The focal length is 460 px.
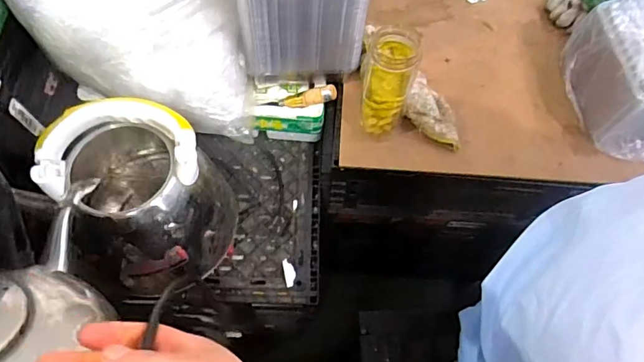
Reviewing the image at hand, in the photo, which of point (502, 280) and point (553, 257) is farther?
point (502, 280)

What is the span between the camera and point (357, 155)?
682 millimetres

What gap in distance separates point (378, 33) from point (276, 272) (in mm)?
377

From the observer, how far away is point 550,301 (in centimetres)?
39.1

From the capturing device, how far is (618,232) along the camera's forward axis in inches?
14.40

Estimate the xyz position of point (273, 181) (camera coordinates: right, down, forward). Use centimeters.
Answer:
(-8.1, 0.1, 75.7)

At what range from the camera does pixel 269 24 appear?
0.60 m

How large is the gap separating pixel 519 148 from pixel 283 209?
14.70 inches

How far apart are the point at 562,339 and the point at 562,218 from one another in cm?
13.9

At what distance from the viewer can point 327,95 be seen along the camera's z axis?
70.3 centimetres

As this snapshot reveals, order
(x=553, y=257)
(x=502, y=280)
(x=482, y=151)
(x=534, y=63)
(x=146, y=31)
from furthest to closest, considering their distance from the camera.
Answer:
(x=534, y=63) → (x=482, y=151) → (x=146, y=31) → (x=502, y=280) → (x=553, y=257)

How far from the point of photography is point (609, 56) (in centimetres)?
64.1

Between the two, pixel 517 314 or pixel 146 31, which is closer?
pixel 517 314

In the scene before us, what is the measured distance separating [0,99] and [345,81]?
18.41 inches

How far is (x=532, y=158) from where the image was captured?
2.239 feet

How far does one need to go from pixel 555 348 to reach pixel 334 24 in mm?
451

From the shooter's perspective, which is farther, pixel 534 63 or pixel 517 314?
pixel 534 63

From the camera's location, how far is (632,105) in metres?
0.61

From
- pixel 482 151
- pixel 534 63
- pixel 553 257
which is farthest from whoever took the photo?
pixel 534 63

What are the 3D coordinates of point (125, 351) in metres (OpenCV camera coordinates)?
(-0.109, 0.095, 0.254)

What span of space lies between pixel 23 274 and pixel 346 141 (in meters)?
0.45

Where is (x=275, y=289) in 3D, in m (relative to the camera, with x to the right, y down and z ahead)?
(-0.070, 0.163, 0.689)

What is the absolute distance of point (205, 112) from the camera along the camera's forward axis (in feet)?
2.18
